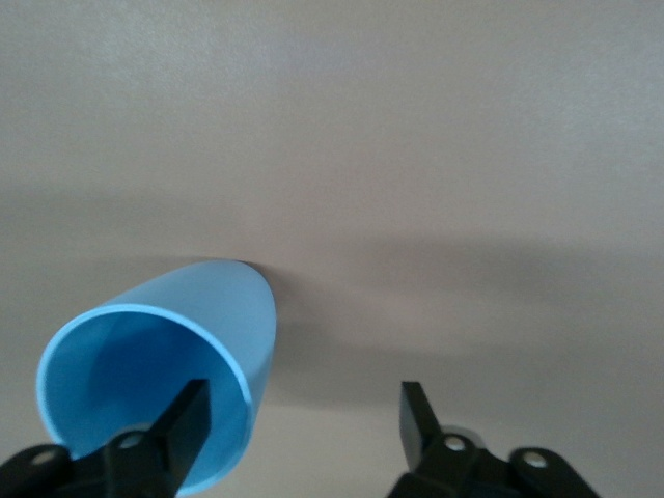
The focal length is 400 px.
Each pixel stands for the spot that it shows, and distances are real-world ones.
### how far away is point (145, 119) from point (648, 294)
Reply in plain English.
Just about 30.3 centimeters.

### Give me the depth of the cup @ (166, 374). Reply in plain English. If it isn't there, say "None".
About 20.2 centimeters.

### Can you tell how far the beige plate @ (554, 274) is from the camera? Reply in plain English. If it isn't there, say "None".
None

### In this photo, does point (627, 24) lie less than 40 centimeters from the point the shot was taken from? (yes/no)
yes

